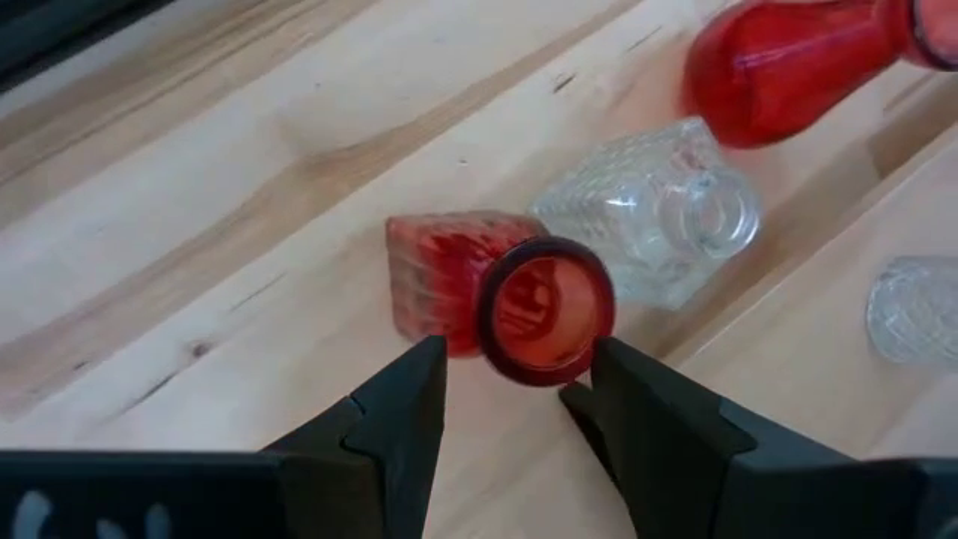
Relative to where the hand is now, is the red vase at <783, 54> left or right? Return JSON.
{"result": "right"}

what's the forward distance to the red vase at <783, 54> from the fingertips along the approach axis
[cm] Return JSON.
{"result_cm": 12.0}

